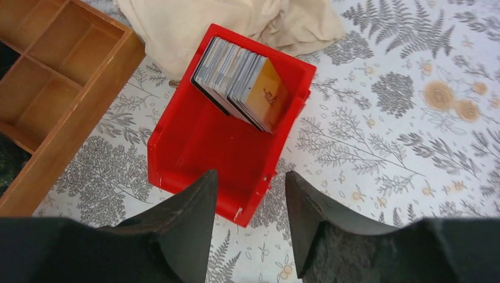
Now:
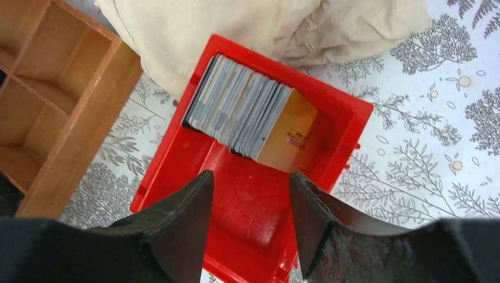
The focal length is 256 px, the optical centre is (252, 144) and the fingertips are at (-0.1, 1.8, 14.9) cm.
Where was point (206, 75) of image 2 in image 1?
[208, 48]
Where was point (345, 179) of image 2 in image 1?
[301, 135]
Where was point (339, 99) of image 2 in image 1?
[296, 64]
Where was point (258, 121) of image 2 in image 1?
[245, 77]
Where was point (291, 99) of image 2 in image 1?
[266, 64]
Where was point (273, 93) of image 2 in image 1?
[254, 60]
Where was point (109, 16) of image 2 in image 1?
[126, 11]
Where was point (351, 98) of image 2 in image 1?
[303, 63]
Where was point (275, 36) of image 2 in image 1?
[248, 34]
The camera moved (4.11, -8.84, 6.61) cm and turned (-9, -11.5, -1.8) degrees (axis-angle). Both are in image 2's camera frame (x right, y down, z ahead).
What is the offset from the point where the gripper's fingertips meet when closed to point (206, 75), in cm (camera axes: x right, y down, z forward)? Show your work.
Same point in image 1: (208, 48)
Lens distortion: small
Without the rotation = (208, 48) rotated by (9, 11.5, 1.8) degrees = (262, 0)
Shift in y = 0 − 75 = -75 px
Pixels from centre = 0 − 144 = -144 px
Depth = (focal length × move down − pixels from centre × move ahead) ÷ shift = (256 × (-8.84) − (-144) × 6.61) ÷ (-75) = (-2263.04 − (-951.84)) ÷ (-75) = -1311.2 ÷ (-75) = 17.5 cm
Right of the camera = (x − centre x) × depth ÷ focal length = (206 − 252) × 17.5 ÷ 256 = -3.1 cm
Down from the camera = (y − centre y) × depth ÷ focal length = (75 − 144) × 17.5 ÷ 256 = -4.7 cm
From the fingertips = (right, down, depth) − fingertips = (-3.1, -4.7, 17.5) − (-0.1, 1.8, 14.9) = (-3.0, -6.5, 2.6) cm
Is that point where the fingertips would close? no
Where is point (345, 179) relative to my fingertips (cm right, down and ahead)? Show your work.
Same point in image 1: (301, 135)
Lens distortion: small
Without the rotation = (301, 135) rotated by (9, 11.5, 1.8) degrees = (360, 95)
Shift in y = 95 − 179 = -84 px
Pixels from centre = 95 − 144 = -49 px
Depth = (focal length × move down − pixels from centre × move ahead) ÷ shift = (256 × (-8.84) − (-49) × 6.61) ÷ (-84) = (-2263.04 − (-323.89)) ÷ (-84) = -1939.15 ÷ (-84) = 23.1 cm
Right of the camera = (x − centre x) × depth ÷ focal length = (345 − 252) × 23.1 ÷ 256 = 8.4 cm
Down from the camera = (y − centre y) × depth ÷ focal length = (179 − 144) × 23.1 ÷ 256 = 3.2 cm
From the fingertips = (right, down, depth) − fingertips = (8.4, 3.2, 23.1) − (-0.1, 1.8, 14.9) = (8.5, 1.4, 8.2) cm
Is that point where the fingertips would close? no
